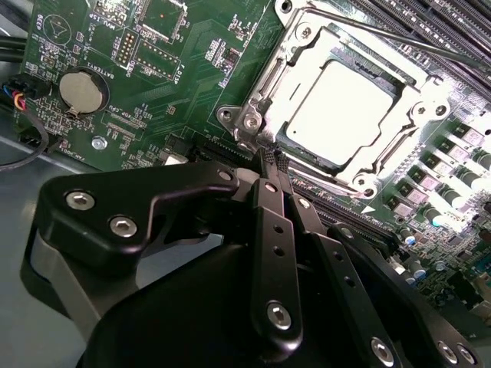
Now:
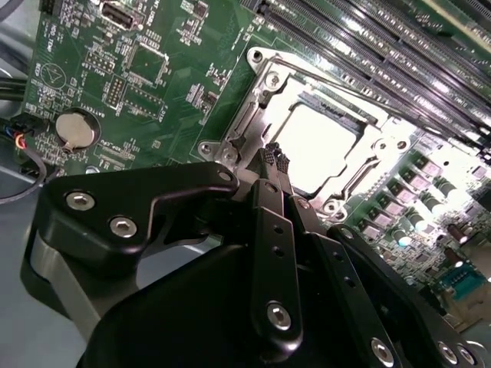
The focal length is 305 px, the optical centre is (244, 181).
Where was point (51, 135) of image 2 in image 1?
[53, 100]
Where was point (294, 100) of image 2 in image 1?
[326, 57]
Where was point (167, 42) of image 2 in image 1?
out of view
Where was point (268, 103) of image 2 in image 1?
[297, 60]
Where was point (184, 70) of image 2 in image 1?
[204, 23]
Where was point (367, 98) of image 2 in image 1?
[406, 56]
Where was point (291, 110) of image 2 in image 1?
[322, 67]
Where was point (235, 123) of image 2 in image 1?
[260, 84]
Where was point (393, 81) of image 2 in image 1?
[435, 36]
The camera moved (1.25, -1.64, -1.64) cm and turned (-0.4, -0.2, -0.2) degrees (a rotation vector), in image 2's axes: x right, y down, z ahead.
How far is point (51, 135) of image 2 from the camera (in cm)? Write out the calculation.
In image 1: (53, 100)
Lens distortion: small
Without the rotation = (53, 100) rotated by (0.4, 0.2, 0.2) degrees = (54, 97)
Parallax in y = 97 − 135 = -38 px
Pixels from centre = 97 − 181 = -84 px
Depth = (focal length × move down − pixels from centre × move ahead) ÷ parallax = (305 × (-1.64) − (-84) × (-1.64)) ÷ (-38) = (-500.2 − 137.76) ÷ (-38) = -637.96 ÷ (-38) = 16.8 cm
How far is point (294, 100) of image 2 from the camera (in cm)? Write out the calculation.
In image 1: (326, 57)
Lens distortion: small
Without the rotation = (326, 57) rotated by (0.4, 0.2, 0.2) degrees = (328, 55)
Parallax in y = 55 − 100 = -45 px
Pixels from centre = 55 − 181 = -126 px
Depth = (focal length × move down − pixels from centre × move ahead) ÷ parallax = (305 × (-1.64) − (-126) × (-1.64)) ÷ (-45) = (-500.2 − 206.64) ÷ (-45) = -706.84 ÷ (-45) = 15.7 cm
